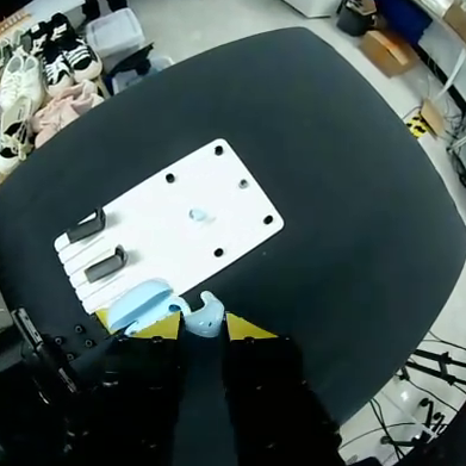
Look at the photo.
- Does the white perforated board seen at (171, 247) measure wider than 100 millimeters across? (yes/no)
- yes
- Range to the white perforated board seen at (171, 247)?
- 328 millimeters
